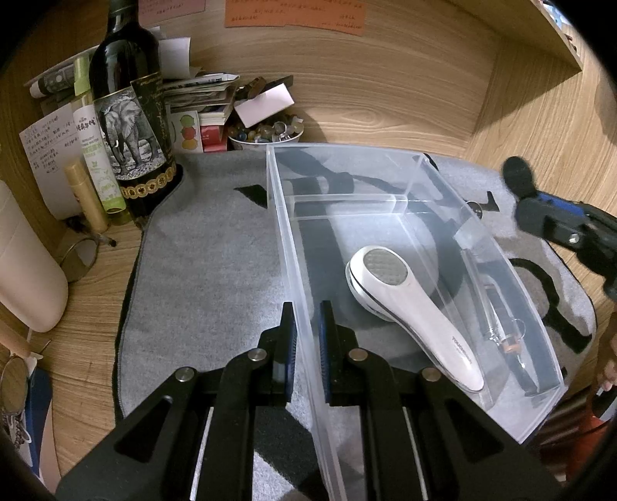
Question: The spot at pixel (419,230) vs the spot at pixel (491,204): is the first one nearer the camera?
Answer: yes

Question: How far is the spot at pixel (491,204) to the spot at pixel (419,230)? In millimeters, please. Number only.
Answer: 231

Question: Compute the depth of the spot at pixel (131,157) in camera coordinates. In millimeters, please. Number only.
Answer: 154

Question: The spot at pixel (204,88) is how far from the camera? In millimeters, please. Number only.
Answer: 193

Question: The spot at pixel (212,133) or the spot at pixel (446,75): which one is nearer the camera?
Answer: spot at pixel (212,133)

